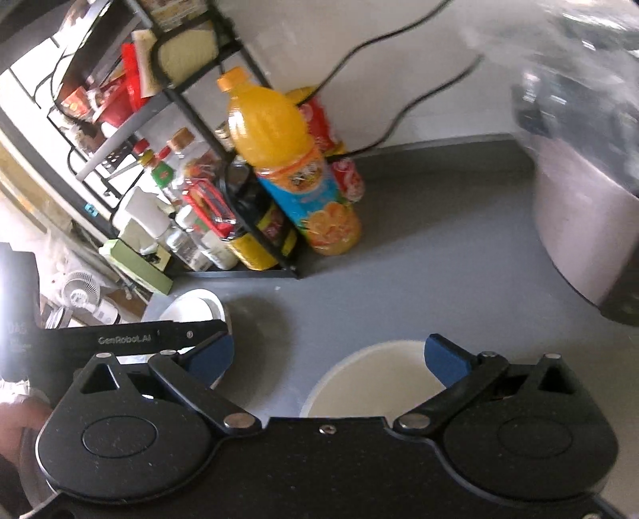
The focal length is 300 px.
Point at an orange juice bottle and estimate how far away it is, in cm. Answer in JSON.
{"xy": [269, 132], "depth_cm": 29.0}
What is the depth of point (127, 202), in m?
0.453
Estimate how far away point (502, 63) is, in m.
0.282
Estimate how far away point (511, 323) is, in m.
0.287
